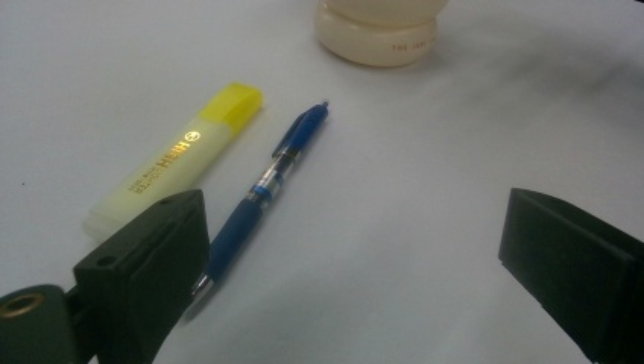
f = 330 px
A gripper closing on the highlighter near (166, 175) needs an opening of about 2.3 centimetres.
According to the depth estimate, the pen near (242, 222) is 14.7 centimetres from the camera.
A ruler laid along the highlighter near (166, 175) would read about 12.0 centimetres.
